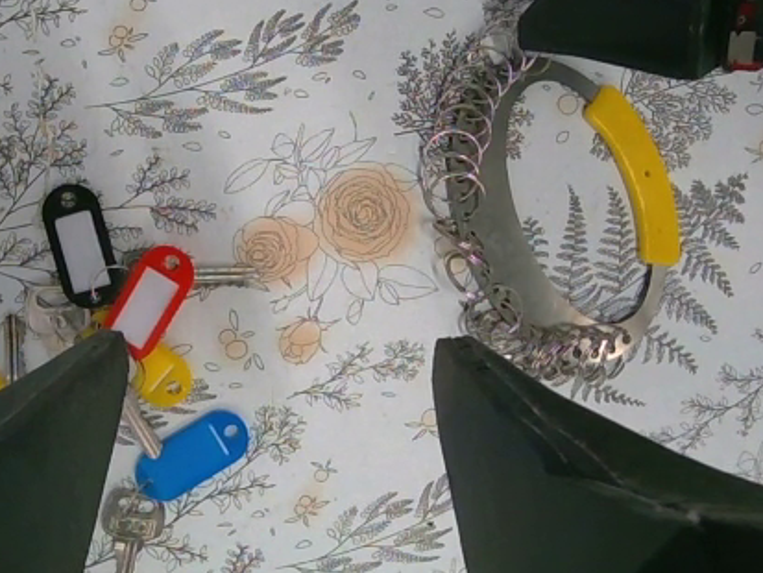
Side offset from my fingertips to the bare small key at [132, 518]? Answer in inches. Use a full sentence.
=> The lateral shift required before the jaws line up with the bare small key at [132, 518] is 2.4 in to the left.
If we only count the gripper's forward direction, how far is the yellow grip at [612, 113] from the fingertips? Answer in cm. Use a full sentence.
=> Counting only the direction the gripper points, the yellow grip at [612, 113] is ahead of the jaw tips by 15.8 cm.
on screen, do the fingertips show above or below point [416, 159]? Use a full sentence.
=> The fingertips appear below point [416, 159] in the 2D image.
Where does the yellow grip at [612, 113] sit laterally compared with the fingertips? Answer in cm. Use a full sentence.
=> The side-to-side move that centers the gripper on the yellow grip at [612, 113] is 13.7 cm to the right.
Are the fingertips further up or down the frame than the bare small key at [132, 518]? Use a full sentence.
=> In the frame, the fingertips appear further up.
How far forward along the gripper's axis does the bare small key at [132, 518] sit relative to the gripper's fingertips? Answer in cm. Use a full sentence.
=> The approach depth from the fingertips to the bare small key at [132, 518] is about 2.4 cm.
